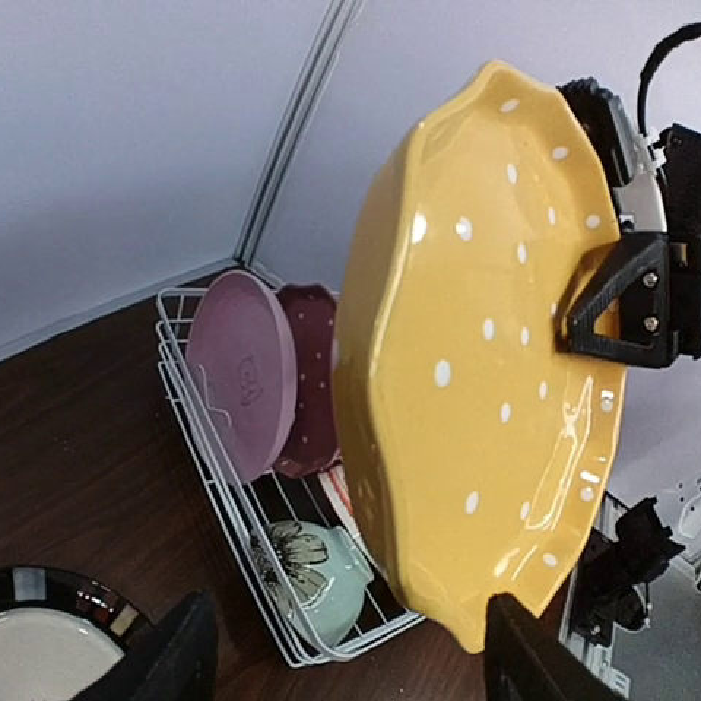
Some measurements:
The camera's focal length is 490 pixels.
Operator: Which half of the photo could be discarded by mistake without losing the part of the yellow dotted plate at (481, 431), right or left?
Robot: Left
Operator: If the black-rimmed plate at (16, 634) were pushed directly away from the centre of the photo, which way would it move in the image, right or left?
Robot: Left
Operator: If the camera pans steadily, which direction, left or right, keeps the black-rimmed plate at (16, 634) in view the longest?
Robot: Left
